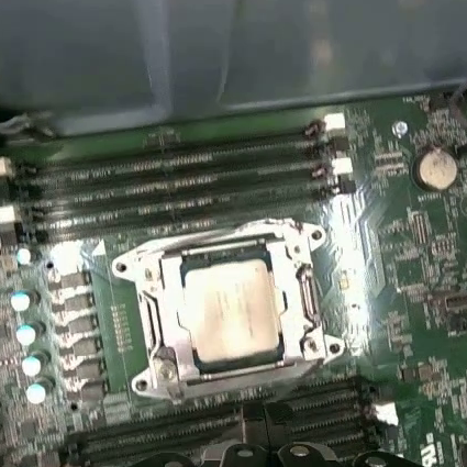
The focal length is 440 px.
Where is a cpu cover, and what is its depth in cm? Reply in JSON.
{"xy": [175, 349], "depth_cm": 19.8}
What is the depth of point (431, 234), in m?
0.22
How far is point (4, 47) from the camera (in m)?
0.13
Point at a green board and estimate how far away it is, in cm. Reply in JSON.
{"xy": [406, 285], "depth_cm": 21.9}
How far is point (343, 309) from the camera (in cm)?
21.5
